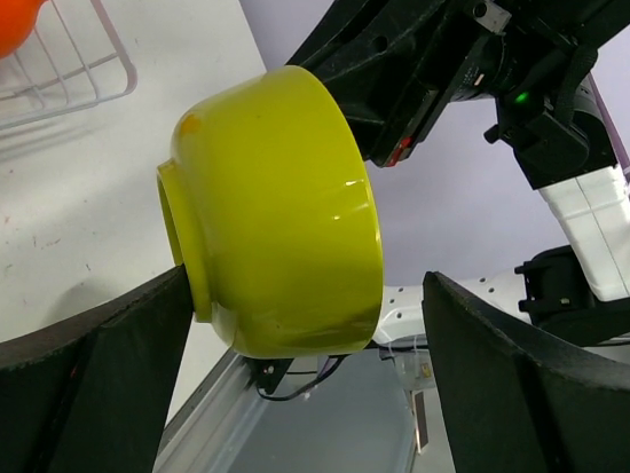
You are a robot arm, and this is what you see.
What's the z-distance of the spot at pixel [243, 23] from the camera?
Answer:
That's 71.6 centimetres.
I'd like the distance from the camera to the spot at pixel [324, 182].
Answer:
Roughly 12.5 centimetres.
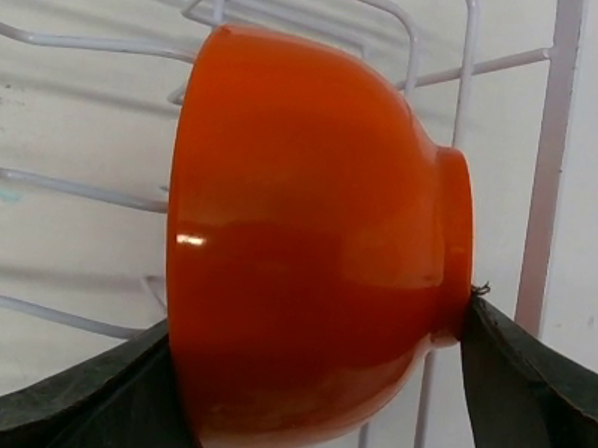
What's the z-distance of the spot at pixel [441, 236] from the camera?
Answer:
That's 12.3 centimetres.
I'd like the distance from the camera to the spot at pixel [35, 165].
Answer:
Roughly 20.9 centimetres.
